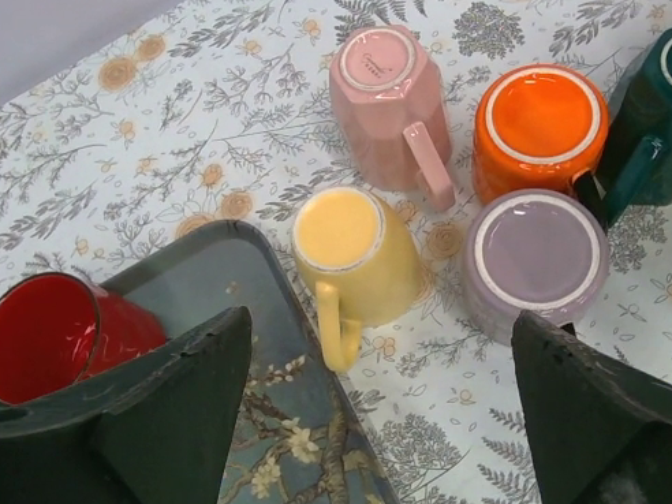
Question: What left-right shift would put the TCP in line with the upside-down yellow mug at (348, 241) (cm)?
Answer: 2.0 left

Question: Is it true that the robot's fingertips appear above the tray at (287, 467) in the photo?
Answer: yes

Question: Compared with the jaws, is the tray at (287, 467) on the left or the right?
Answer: left

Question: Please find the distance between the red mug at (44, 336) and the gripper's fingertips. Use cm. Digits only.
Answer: 34.5

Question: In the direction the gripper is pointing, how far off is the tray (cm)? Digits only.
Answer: 4.3

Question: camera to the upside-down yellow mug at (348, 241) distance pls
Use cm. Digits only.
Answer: 30.8

